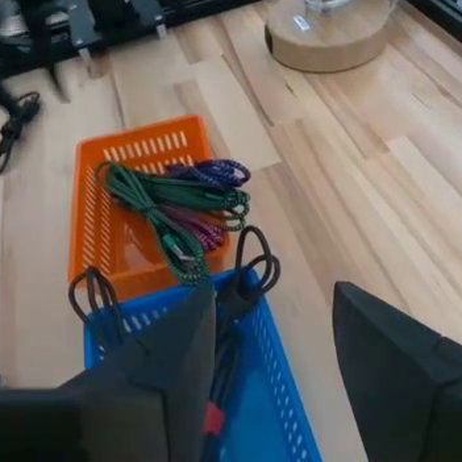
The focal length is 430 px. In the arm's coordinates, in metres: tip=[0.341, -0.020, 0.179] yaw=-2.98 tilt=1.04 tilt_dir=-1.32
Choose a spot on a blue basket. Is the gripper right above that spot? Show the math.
Blue basket: pixel (265, 435)
Where the gripper would land: (299, 432)
Offset right in the image ≈ -0.022 m
Offset up in the image ≈ 0.011 m
Image right, in the arm's axes = (cos(yaw), sin(yaw)) = (cos(-2.98), sin(-2.98)) = (-0.987, -0.161)
Image up, in the arm's axes = (-sin(yaw), cos(yaw)) = (0.161, -0.987)
Move = offset right * image right + offset up * image up = -0.022 * (-0.987, -0.161) + 0.011 * (0.161, -0.987) = (0.023, -0.007) m
Target = tip + move = (0.341, -0.020) + (0.023, -0.007) = (0.364, -0.027) m
Length of the move = sqrt(0.023^2 + (-0.007)^2) = 0.024 m
Lined up (within 0.02 m)? 0.024 >= 0.02, so no
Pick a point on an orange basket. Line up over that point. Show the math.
Orange basket: pixel (113, 245)
Where the gripper would land: (299, 432)
Offset right in the image ≈ -0.144 m
Offset up in the image ≈ 0.160 m
Image right, in the arm's axes = (cos(yaw), sin(yaw)) = (cos(-2.98), sin(-2.98)) = (-0.987, -0.161)
Image up, in the arm's axes = (-sin(yaw), cos(yaw)) = (0.161, -0.987)
Move = offset right * image right + offset up * image up = -0.144 * (-0.987, -0.161) + 0.160 * (0.161, -0.987) = (0.168, -0.135) m
Target = tip + move = (0.341, -0.020) + (0.168, -0.135) = (0.509, -0.155) m
Length of the move = sqrt(0.168^2 + (-0.135)^2) = 0.216 m
Lined up already (within 0.02 m)? 0.216 >= 0.02, so no
